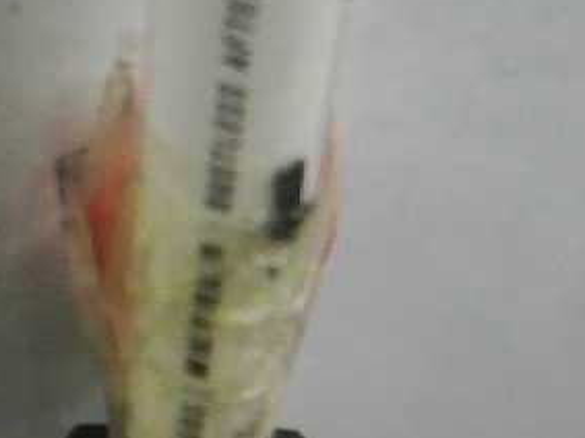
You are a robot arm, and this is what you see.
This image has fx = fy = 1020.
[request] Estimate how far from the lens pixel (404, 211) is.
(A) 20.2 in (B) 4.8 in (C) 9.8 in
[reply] B
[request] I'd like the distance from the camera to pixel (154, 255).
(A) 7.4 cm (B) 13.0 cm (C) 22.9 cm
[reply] A
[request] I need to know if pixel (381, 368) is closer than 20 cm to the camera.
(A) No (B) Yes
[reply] B
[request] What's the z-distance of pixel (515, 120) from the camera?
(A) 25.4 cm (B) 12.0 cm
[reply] B
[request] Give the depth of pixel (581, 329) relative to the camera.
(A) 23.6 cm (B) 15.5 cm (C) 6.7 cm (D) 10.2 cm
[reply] B
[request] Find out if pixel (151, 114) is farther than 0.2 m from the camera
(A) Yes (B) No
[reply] B
